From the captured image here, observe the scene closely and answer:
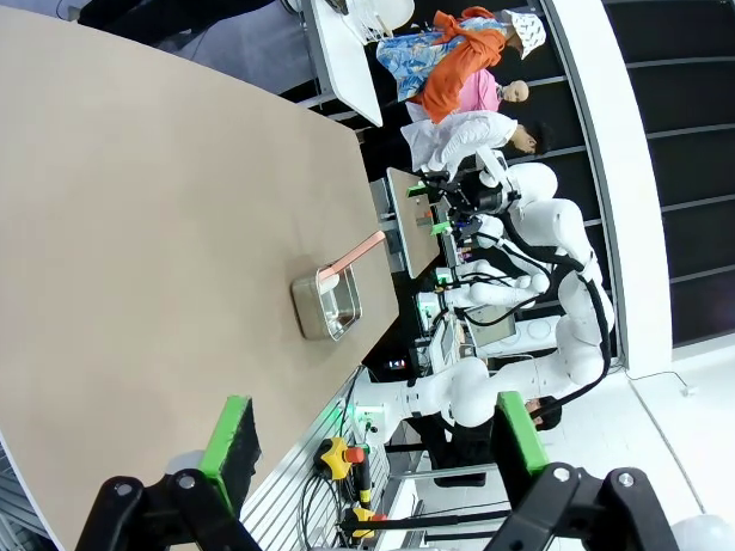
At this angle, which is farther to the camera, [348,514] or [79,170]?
[348,514]

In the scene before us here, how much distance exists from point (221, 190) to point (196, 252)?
0.394ft

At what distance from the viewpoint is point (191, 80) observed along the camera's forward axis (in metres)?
0.55

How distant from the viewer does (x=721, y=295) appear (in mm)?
3864

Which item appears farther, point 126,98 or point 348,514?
point 348,514

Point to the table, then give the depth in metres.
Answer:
(133, 230), 0.414 metres

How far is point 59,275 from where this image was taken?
0.32 m

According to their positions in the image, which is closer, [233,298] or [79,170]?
[79,170]

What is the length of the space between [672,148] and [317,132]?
14.866 ft

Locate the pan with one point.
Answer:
(325, 304)

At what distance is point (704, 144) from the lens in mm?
3612

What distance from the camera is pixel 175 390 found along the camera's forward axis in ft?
1.41

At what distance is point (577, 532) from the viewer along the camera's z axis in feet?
0.34

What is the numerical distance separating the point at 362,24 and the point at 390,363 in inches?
84.04

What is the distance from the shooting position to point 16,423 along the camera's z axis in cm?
24.3

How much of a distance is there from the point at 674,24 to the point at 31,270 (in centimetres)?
567.6

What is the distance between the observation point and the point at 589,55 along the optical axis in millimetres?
3846

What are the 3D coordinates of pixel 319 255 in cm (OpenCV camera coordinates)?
(-9.6, -4.1, 86.7)

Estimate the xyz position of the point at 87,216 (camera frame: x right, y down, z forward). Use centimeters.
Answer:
(-26.9, -5.8, 35.6)
